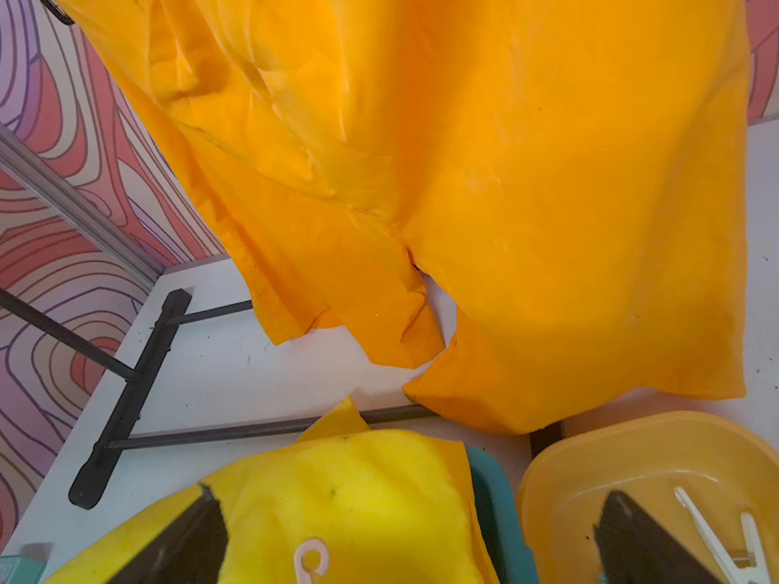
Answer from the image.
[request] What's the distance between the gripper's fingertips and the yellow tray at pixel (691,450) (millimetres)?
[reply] 293
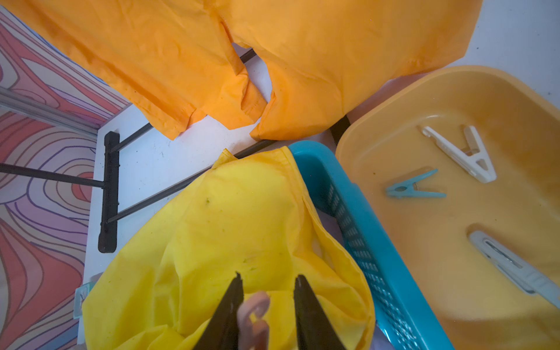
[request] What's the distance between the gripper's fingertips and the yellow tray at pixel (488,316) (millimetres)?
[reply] 237
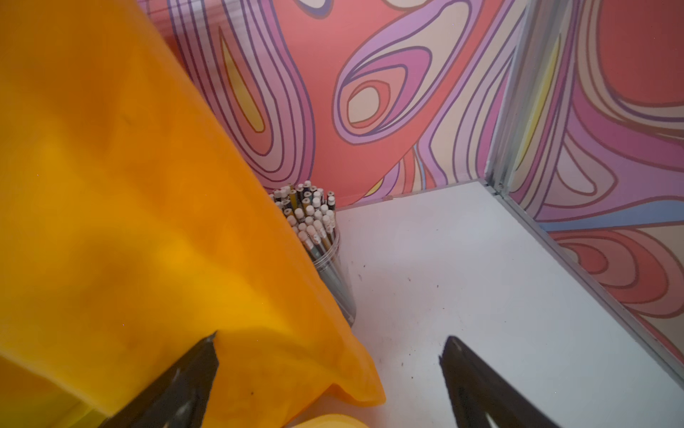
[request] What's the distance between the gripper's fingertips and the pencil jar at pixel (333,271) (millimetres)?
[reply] 162
